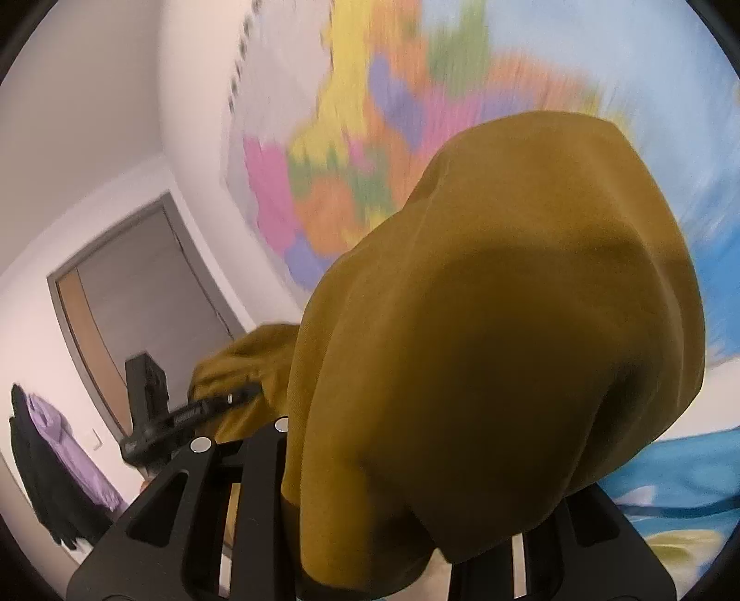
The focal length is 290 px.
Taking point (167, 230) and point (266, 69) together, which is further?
point (167, 230)

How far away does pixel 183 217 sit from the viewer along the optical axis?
3.559 feet

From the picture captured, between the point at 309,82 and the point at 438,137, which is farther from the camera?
the point at 309,82

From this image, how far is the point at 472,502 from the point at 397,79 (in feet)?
0.80

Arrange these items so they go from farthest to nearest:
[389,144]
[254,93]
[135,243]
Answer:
1. [135,243]
2. [254,93]
3. [389,144]

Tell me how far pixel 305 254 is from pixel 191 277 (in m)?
0.95

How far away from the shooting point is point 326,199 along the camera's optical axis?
1.065 ft

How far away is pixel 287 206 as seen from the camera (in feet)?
1.32

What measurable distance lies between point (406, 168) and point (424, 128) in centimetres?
4.2

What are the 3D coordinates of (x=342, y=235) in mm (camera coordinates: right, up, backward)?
(-35, 79, -346)

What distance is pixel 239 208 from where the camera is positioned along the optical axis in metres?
0.56

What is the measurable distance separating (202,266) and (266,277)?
0.66 meters

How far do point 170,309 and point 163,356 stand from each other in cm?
21.1

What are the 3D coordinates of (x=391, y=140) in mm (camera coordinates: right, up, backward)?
(19, 133, -212)

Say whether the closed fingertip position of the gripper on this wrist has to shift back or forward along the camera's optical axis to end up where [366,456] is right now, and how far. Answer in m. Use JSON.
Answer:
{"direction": "back", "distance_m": 0.081}

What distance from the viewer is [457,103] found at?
0.15m

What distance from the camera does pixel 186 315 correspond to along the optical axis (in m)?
1.06

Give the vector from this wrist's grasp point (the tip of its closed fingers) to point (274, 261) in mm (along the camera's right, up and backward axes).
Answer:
(-206, 116, -450)

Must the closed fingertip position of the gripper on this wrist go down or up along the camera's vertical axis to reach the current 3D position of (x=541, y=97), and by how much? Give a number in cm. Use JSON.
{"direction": "up", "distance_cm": 15.7}

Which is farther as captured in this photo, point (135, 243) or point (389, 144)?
point (135, 243)

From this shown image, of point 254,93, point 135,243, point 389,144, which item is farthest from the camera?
point 135,243

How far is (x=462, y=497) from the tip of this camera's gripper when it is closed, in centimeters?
8.6

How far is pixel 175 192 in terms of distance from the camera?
108.3 centimetres

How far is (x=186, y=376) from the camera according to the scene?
40.08 inches

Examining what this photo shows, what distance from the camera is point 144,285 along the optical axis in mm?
982

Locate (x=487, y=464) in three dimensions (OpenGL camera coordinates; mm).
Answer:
(24, -33, -46)
